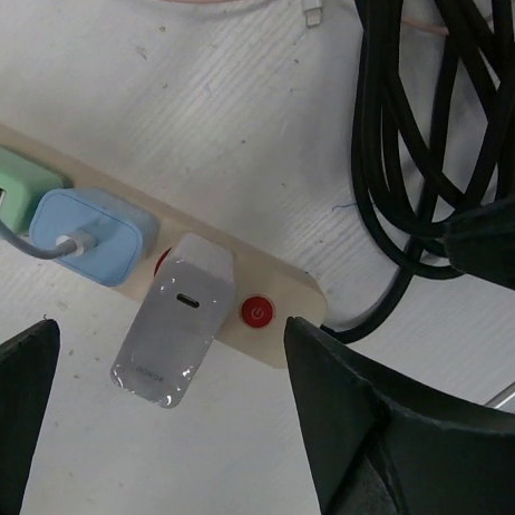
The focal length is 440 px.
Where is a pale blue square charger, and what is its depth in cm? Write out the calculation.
Location: (95, 234)
Opposite edges: (38, 205), (141, 256)
Size in the image = √((141 - 38)² + (256 - 205)²) = 115 px
Real size ≈ 4.3 cm
Distance = focal length × real size / size in the image = 440 × 4.3 / 115 = 16.5 cm
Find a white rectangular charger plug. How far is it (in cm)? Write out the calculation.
Location: (173, 331)
Opposite edges: (142, 303), (213, 338)
Size in the image = √((213 - 142)² + (338 - 303)²) = 79 px
Real size ≈ 2.8 cm
Distance = focal length × real size / size in the image = 440 × 2.8 / 79 = 15.6 cm
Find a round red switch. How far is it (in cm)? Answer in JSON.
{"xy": [255, 311], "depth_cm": 21.0}
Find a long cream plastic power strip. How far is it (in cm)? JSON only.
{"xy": [295, 295], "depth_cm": 20.9}
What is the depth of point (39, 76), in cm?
22.4
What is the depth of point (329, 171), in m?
0.22
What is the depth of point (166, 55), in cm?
21.7
